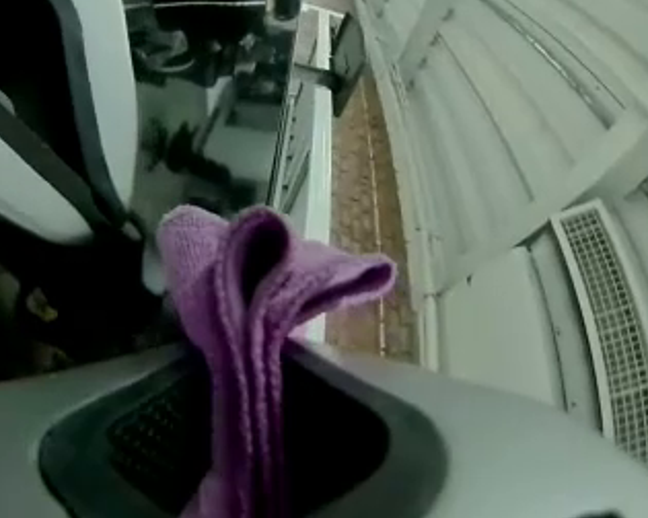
Depth reading at pixel (383, 247), in m? -> approx. 1.5 m
Let me know the depth of pixel (490, 206). In m, please. -> approx. 1.4 m
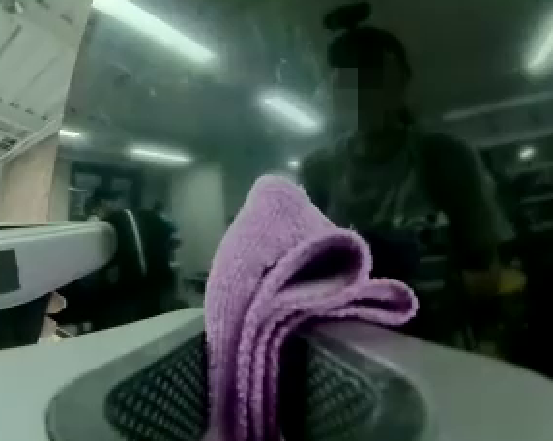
Depth reading at pixel (76, 91), in m? -> approx. 0.4 m
Let me know the depth of pixel (53, 74). In m, please. -> approx. 2.1 m
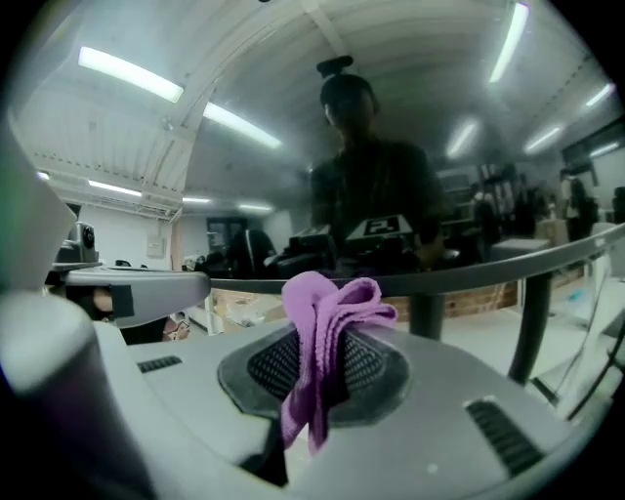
Depth reading at the cloth seen at (325, 323), in m? -> approx. 0.1 m
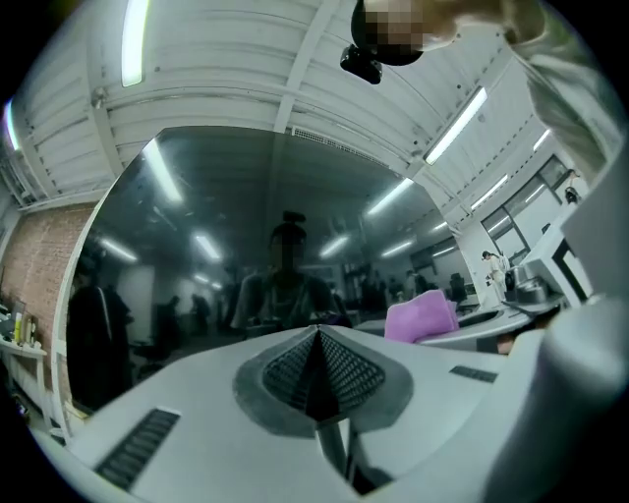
Depth reading at pixel (358, 151), in m? -> approx. 1.4 m
